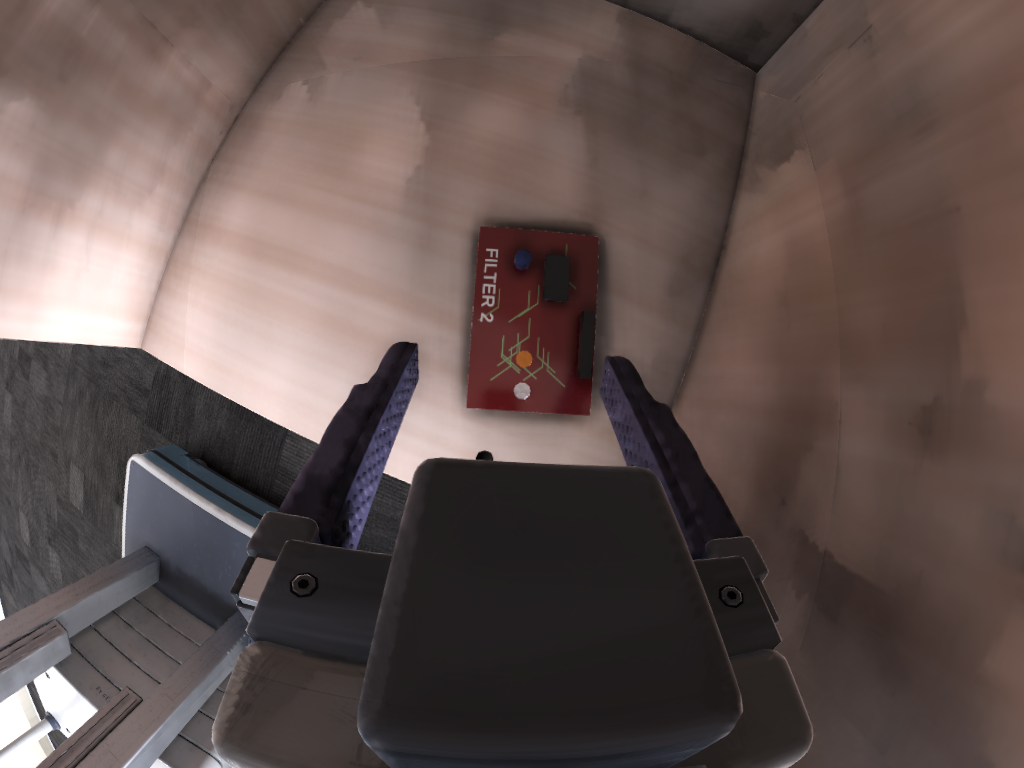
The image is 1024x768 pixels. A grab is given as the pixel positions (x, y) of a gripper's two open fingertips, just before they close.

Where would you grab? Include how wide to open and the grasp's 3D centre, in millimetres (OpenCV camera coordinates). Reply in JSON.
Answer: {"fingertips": [[449, 313], [613, 327]], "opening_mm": 82, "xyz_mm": [10, -31, 203]}

